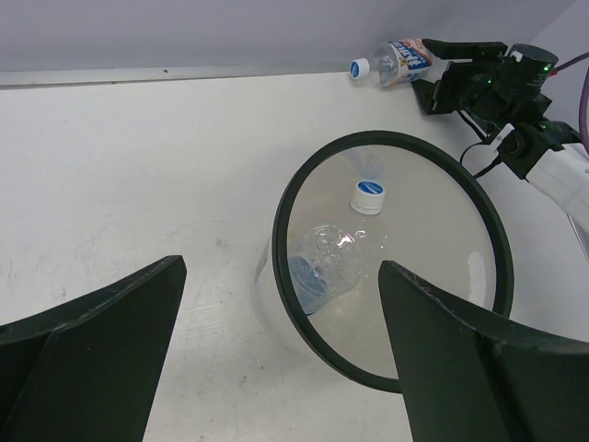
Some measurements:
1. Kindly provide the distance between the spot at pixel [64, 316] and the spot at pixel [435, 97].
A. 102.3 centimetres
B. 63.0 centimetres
B
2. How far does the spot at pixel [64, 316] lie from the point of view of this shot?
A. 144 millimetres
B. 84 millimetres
B
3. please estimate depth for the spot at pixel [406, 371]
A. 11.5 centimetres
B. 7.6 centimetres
A
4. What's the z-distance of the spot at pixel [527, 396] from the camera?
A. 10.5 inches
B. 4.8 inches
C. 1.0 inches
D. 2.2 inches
D
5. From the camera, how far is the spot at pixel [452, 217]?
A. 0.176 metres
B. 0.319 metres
B
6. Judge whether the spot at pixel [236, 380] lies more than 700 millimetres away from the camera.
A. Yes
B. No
B
